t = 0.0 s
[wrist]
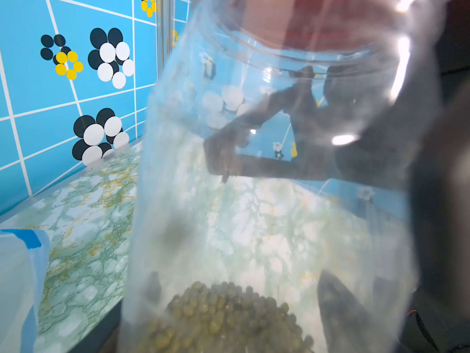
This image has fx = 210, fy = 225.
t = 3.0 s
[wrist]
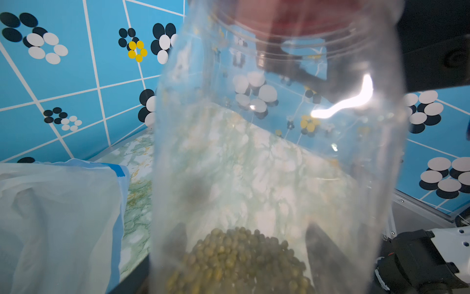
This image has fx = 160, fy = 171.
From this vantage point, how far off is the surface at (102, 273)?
5.7 inches

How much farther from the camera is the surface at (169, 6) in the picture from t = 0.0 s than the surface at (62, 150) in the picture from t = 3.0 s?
6.0 inches

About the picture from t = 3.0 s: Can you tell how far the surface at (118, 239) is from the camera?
6.2 inches

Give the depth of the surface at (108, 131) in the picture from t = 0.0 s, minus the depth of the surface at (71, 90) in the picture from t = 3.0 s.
7.8 inches

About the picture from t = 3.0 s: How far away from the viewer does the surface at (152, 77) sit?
21.4 inches

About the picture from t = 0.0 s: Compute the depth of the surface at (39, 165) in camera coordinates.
17.8 inches

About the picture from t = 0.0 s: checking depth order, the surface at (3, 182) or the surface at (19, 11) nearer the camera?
the surface at (19, 11)

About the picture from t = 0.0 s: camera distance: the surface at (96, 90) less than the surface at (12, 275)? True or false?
false

